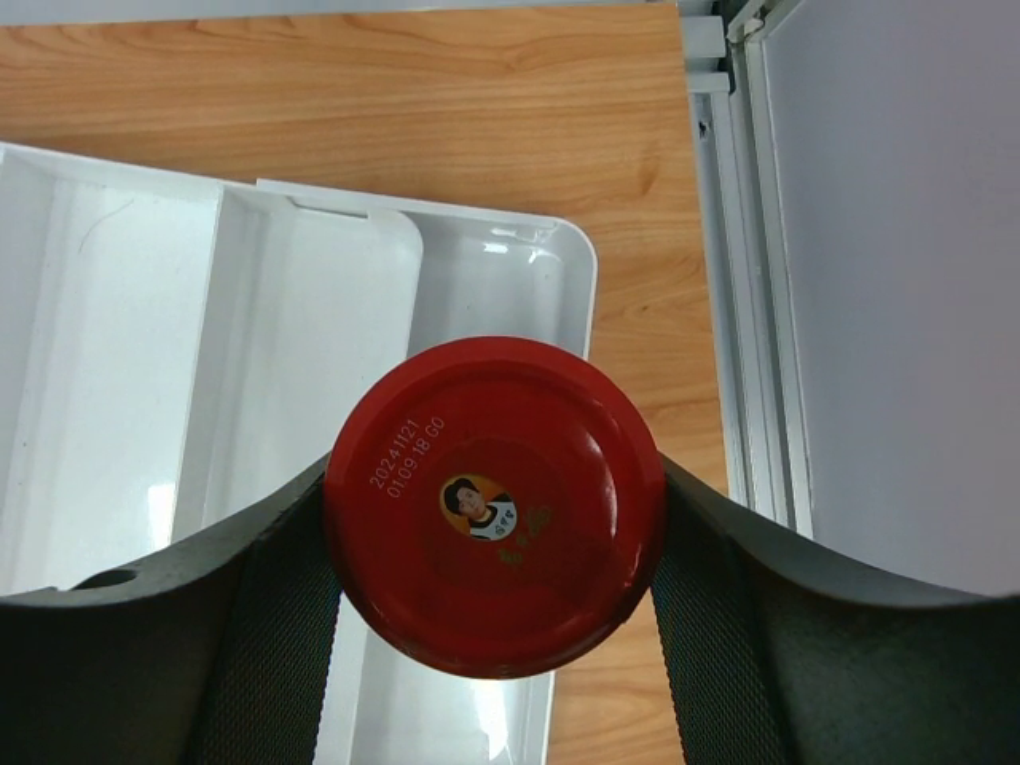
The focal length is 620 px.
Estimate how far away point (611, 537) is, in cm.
11.3
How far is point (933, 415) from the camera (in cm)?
26.0
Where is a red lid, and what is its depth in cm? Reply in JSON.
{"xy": [498, 482], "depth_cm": 11.3}
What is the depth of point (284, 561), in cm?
9.2
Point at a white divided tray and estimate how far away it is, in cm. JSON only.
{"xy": [200, 325], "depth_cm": 24.4}
